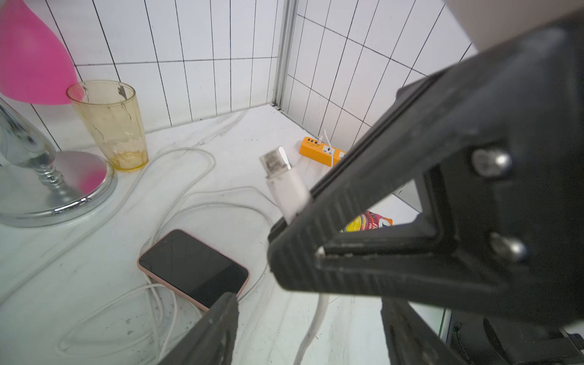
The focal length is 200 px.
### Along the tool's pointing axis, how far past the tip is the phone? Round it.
6 inches

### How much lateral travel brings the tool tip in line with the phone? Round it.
7 inches left

